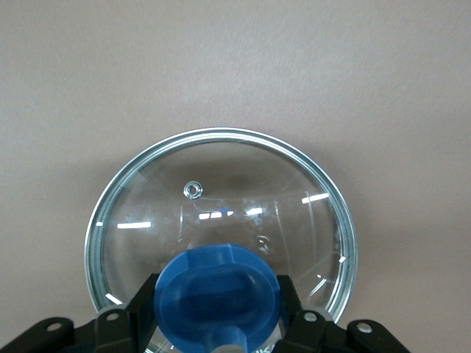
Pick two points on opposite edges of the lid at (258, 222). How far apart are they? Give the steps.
Actual span ≈ 16.7 cm
Opposite edges: (92, 215), (352, 227)
Apparent span = √((352 − 92)² + (227 − 215)²) = 260 px
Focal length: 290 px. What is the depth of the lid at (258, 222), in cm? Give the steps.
Depth = focal length × actual span ÷ apparent span = 290 × 16.7 ÷ 260 = 18.6 cm
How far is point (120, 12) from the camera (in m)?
0.170
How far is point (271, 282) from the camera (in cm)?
13.9
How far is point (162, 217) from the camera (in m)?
0.188
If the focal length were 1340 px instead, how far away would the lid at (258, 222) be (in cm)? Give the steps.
Depth = focal length × actual span ÷ apparent span = 1340 × 16.7 ÷ 260 = 86.1 cm
